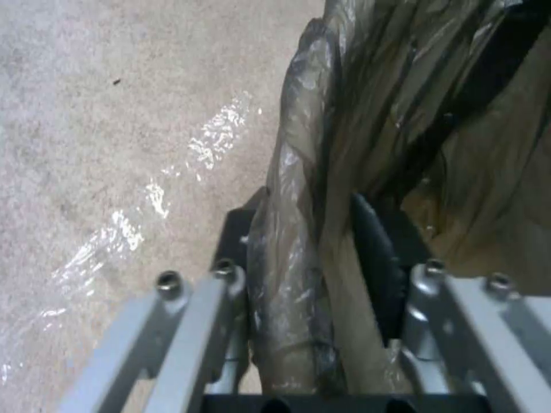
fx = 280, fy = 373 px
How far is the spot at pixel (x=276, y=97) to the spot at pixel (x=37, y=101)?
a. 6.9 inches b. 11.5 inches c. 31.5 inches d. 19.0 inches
b.
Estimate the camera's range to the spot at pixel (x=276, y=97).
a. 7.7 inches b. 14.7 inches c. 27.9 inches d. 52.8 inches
b.
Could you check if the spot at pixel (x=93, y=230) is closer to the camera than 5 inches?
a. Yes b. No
b.
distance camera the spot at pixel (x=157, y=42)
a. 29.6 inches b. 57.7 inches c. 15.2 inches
c.
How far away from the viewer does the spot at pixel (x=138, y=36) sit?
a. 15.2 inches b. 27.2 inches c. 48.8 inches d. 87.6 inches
a.
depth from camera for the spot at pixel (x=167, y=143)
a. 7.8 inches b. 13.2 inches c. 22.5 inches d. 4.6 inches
b.
